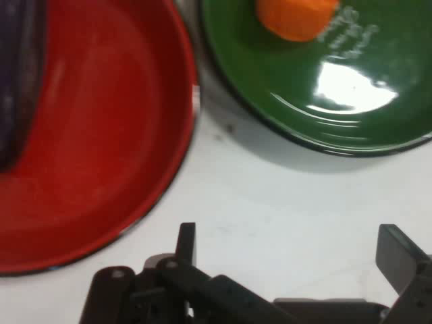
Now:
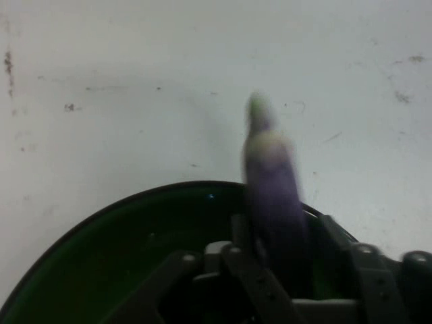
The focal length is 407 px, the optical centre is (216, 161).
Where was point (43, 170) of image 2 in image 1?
out of view
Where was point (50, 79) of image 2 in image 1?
out of view
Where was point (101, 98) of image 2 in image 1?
out of view
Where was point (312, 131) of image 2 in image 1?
out of view
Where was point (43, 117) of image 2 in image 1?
out of view
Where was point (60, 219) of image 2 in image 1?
out of view
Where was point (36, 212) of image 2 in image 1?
out of view
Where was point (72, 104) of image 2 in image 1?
out of view
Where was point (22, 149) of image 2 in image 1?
out of view
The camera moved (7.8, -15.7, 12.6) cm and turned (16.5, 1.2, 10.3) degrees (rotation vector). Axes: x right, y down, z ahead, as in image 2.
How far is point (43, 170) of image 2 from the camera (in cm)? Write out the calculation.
In image 1: out of view, so can't triangulate
Depth by eye ≈ 26.2 cm
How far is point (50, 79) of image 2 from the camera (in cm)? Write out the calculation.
In image 1: out of view, so can't triangulate
Depth by eye ≈ 28.9 cm
